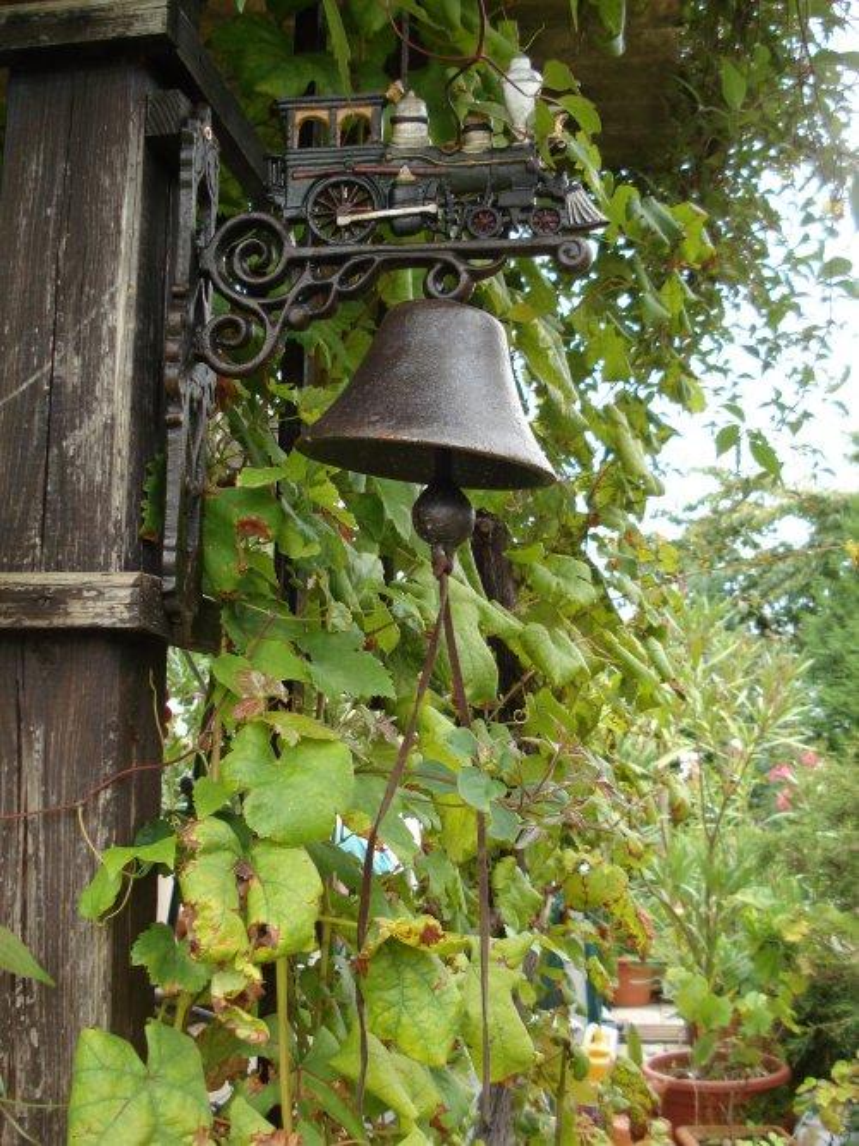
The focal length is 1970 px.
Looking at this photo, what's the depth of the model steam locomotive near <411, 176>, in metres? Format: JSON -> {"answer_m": 0.991}
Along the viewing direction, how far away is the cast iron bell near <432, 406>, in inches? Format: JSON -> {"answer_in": 37.3}
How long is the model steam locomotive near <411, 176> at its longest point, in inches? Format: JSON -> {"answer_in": 6.5}
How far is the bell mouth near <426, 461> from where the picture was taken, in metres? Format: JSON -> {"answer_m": 1.077}
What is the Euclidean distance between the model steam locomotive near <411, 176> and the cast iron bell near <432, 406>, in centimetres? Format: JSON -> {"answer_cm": 12.7}
